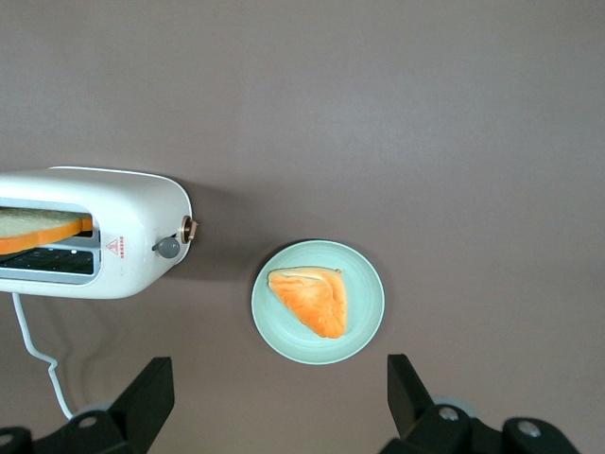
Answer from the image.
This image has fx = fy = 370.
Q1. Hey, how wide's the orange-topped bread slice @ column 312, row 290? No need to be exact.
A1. Approximately 9 centimeters

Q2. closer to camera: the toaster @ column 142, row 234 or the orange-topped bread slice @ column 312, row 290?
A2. The toaster

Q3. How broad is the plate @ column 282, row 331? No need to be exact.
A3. Approximately 20 centimeters

